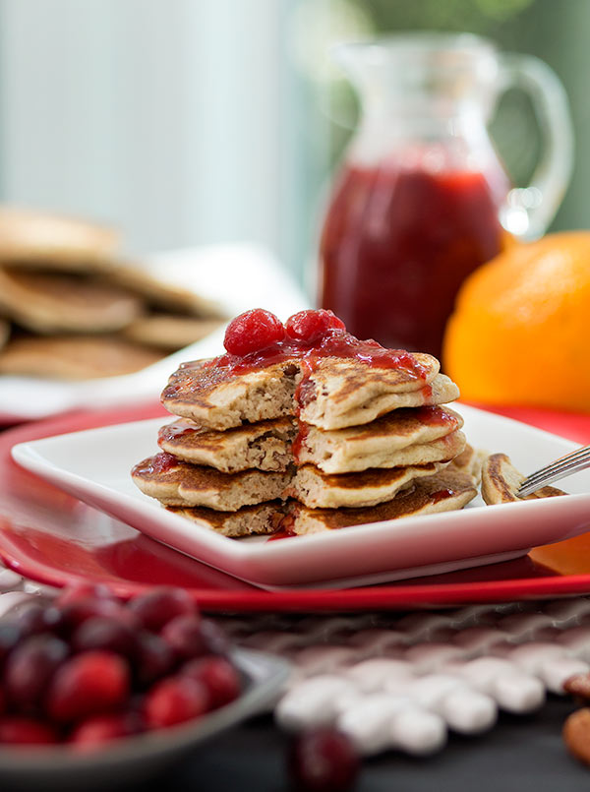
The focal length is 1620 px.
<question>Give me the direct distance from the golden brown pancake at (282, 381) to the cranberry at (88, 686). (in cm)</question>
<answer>16.5 centimetres</answer>
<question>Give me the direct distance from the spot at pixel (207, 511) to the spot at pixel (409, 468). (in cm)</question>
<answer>6.4 centimetres</answer>
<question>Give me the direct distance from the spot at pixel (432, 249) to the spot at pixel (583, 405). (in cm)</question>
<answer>10.6 centimetres</answer>
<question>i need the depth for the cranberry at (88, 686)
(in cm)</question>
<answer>36.2 centimetres</answer>
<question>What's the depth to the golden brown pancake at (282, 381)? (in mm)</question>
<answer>506 millimetres</answer>
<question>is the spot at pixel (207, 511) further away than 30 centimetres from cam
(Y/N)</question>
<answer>Y</answer>
